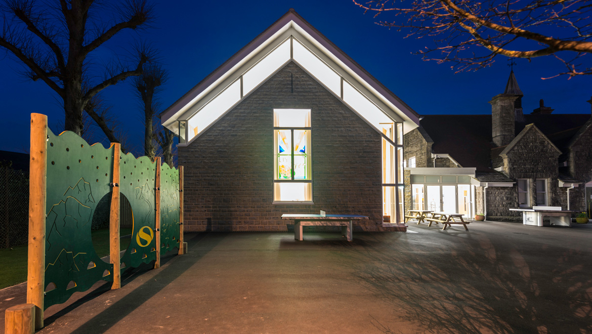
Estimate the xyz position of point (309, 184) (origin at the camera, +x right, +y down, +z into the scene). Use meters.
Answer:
(0.53, 0.69, 10.91)

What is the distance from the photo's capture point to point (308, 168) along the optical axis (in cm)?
1099

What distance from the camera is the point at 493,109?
19531 millimetres

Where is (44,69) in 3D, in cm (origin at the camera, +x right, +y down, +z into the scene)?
(-769, -300, 870)

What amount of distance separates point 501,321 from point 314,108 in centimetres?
897

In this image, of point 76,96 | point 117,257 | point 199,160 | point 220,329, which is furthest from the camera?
point 199,160

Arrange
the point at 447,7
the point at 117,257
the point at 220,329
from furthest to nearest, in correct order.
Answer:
1. the point at 117,257
2. the point at 220,329
3. the point at 447,7

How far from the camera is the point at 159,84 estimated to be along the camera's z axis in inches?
549

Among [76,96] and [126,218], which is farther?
[126,218]

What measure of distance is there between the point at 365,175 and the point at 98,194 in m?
8.73

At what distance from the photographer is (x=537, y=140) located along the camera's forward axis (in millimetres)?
17141

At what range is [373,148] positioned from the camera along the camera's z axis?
433 inches

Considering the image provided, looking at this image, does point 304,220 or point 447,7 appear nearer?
point 447,7

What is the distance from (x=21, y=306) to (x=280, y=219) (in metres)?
8.05

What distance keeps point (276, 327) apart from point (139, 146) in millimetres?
24512

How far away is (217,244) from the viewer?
8.16 m

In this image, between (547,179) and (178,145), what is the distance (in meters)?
20.8

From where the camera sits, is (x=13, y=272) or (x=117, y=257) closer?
(x=117, y=257)

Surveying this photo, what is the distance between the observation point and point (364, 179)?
10906mm

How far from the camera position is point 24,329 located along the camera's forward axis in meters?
2.87

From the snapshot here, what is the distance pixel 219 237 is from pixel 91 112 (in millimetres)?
7514

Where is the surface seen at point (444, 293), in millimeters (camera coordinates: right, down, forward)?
(2207, 1876, 4223)

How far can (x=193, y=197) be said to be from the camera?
10562 mm
